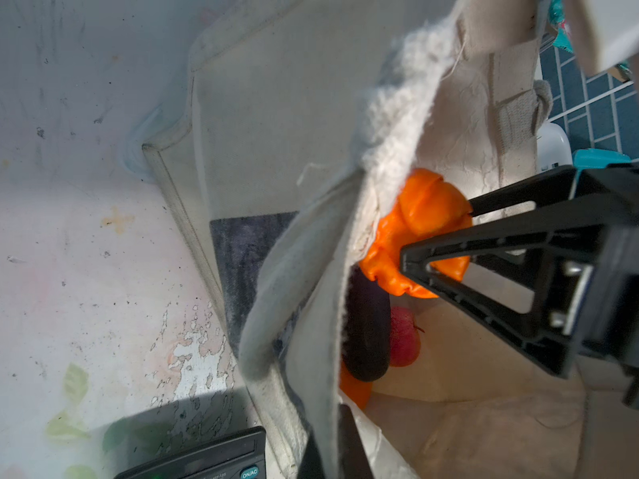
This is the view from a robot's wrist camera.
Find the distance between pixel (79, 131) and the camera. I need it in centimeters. about 25.8 centimetres
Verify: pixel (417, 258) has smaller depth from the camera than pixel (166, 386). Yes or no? yes
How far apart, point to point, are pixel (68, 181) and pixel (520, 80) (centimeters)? about 36.2 centimetres
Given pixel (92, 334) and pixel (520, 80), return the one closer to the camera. pixel (520, 80)
